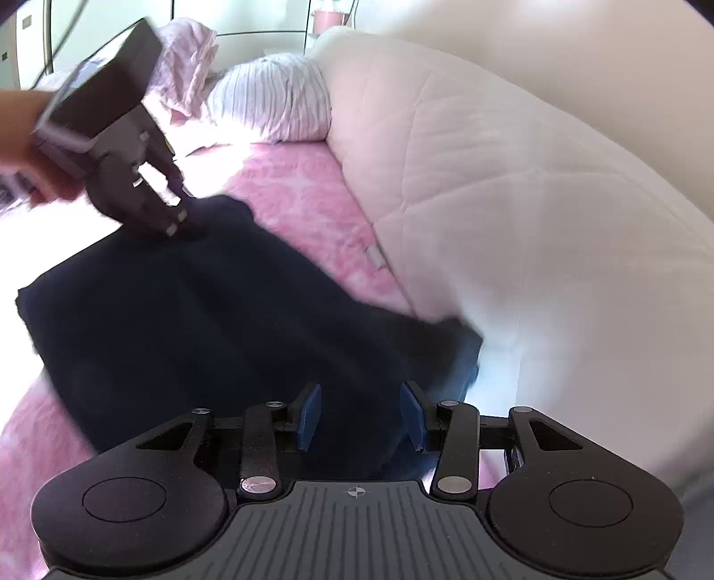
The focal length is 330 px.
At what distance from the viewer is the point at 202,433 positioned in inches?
2.97

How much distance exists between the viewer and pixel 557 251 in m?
0.24

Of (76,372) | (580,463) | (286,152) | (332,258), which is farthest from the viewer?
(286,152)

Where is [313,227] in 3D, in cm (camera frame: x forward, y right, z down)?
(50.5, -5.6, -12.5)

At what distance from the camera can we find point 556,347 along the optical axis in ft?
0.80

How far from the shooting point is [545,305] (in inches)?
10.07

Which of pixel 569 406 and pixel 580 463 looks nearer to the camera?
pixel 580 463

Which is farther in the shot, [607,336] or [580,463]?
[607,336]

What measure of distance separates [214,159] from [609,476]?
30.49 inches

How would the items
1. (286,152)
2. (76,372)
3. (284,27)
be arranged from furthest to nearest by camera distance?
(284,27) → (286,152) → (76,372)

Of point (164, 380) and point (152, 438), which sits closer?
point (152, 438)

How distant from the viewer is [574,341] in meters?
0.23

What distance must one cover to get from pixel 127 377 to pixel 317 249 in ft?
1.13

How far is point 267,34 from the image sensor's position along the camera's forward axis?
4.381ft

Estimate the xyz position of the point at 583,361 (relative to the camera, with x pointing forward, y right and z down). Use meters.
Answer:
(0.221, 0.190, 0.043)

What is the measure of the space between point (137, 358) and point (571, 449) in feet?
0.72

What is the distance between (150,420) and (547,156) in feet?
1.22

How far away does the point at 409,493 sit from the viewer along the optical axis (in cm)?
5.6

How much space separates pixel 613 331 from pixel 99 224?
2.438 ft

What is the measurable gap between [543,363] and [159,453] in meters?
0.29

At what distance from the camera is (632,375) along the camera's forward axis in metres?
0.18

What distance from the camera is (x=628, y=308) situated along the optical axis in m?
0.19

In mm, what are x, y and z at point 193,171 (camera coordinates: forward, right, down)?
(599, -323, -285)
